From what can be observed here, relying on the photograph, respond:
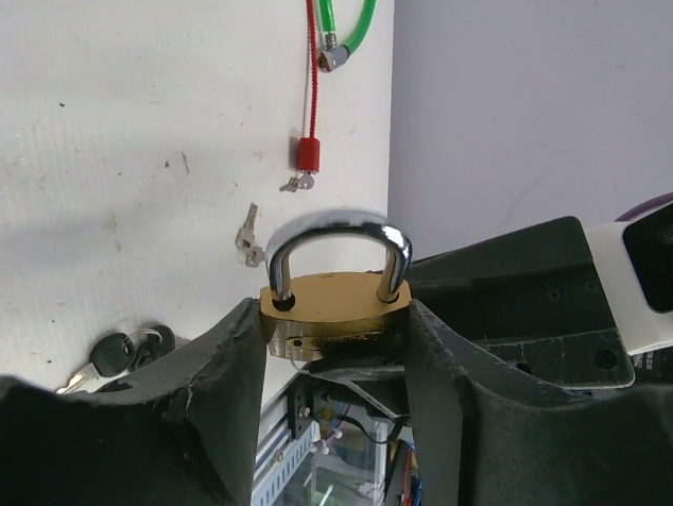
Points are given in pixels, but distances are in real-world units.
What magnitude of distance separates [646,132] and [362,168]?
417 millimetres

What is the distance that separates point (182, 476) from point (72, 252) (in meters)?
0.181

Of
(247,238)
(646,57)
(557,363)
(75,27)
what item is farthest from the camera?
(646,57)

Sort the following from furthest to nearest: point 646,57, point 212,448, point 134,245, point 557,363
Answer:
point 646,57 → point 134,245 → point 557,363 → point 212,448

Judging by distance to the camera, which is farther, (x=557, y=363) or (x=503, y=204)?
(x=503, y=204)

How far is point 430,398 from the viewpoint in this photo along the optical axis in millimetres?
92

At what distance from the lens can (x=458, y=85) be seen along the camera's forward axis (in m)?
0.673

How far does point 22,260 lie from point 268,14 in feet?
0.874

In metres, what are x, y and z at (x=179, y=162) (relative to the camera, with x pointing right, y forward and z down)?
(-0.101, 0.268, -0.059)

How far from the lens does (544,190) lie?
66.6cm

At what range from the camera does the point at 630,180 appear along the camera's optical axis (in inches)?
24.36

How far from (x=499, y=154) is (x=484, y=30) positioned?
19.1cm

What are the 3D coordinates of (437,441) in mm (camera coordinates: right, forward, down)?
(21, 85, 39)

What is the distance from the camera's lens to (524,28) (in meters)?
0.621

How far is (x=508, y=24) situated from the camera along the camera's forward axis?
628 millimetres

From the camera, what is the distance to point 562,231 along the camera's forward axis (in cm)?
17.8

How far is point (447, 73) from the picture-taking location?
0.674 m

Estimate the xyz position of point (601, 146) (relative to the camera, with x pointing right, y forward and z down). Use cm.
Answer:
(40.0, 62.2, -16.1)

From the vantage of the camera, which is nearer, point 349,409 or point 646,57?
point 349,409

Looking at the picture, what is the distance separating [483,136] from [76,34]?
61.0 cm

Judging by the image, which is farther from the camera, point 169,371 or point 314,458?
point 314,458

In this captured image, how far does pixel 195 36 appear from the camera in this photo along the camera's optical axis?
0.882 ft

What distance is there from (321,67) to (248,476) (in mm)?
403
